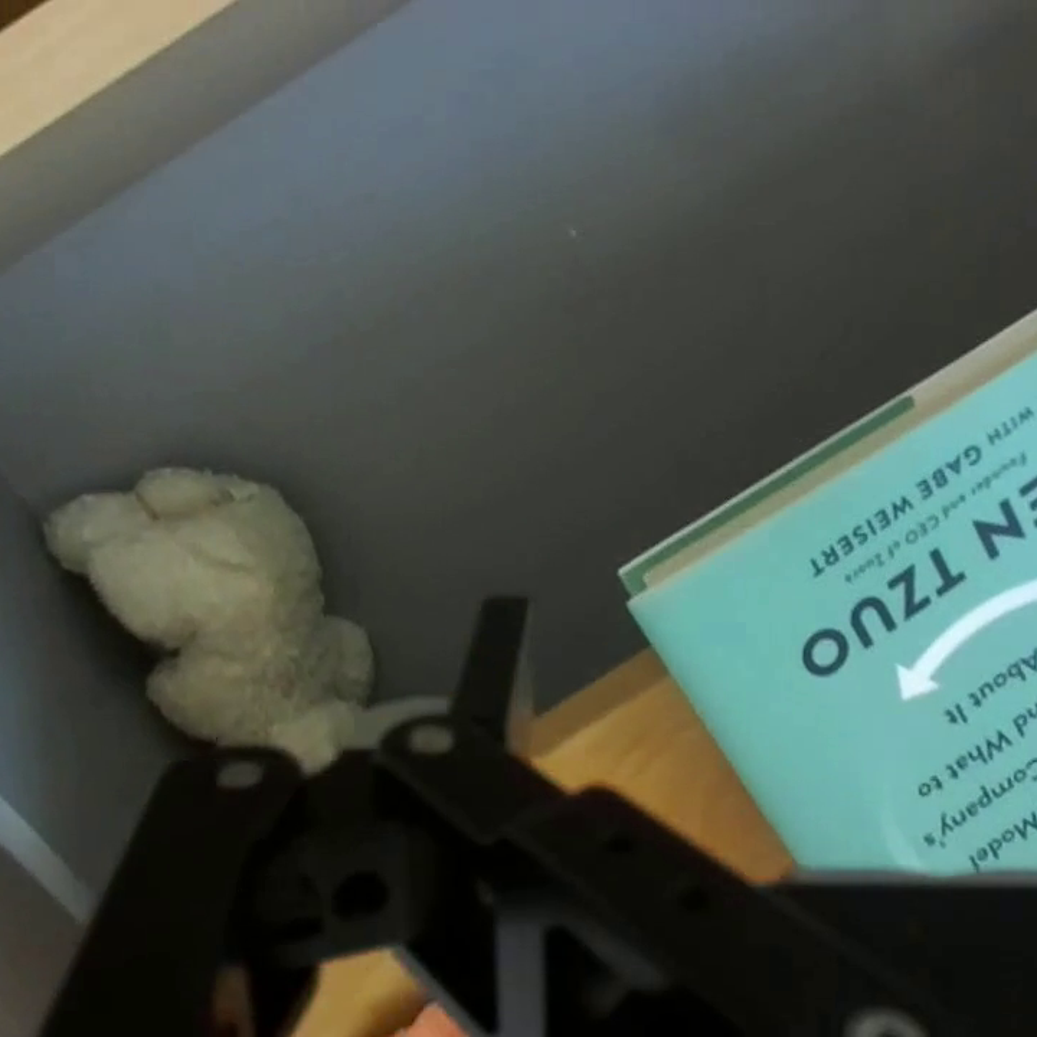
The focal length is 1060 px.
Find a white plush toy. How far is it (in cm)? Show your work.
Location: (219, 591)
Edges: (164, 653), (315, 551)
Size in pixels = sqrt((315 - 164)^2 + (653 - 551)^2) = 182 px
Physical size: about 8.0 cm
Depth = focal length * physical size / size in pixels = 1060 * 8.0 / 182 = 46.6 cm
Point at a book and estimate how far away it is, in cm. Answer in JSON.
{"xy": [751, 620], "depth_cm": 28.6}
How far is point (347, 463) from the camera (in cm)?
51.8
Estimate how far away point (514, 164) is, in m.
0.49
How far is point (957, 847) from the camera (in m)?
0.32
